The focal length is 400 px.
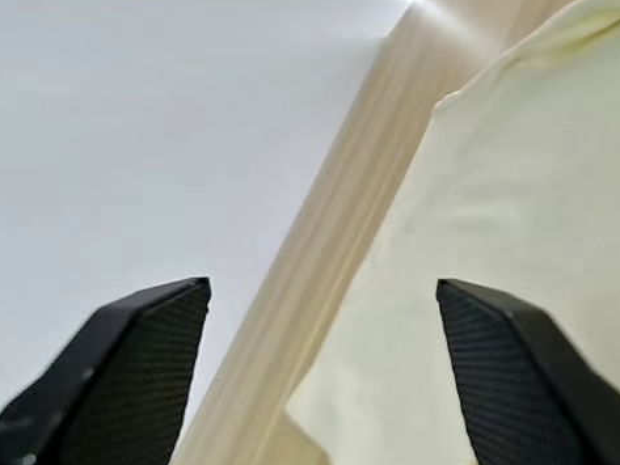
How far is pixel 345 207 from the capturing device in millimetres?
526

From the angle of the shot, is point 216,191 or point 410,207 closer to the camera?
point 410,207

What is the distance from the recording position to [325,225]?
1.810 ft

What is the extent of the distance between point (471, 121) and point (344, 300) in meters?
0.193

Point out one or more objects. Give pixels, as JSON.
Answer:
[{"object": "T-shirt", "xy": [572, 256]}]

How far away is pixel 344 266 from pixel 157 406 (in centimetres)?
36.1

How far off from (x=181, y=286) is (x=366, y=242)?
337mm

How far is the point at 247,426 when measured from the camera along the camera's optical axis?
0.426m

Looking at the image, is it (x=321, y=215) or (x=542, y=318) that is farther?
(x=321, y=215)

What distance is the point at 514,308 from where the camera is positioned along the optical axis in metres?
0.071

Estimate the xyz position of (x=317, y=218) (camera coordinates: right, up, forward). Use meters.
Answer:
(0.012, 0.021, 0.595)

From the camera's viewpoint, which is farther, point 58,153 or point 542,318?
point 58,153

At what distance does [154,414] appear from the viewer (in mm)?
72

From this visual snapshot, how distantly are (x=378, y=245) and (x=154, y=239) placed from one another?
388 millimetres

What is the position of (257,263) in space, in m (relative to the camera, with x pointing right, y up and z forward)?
(-0.088, -0.053, 0.666)

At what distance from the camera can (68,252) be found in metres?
0.575

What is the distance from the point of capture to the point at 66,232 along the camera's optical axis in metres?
0.579

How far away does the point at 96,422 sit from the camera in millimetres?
57
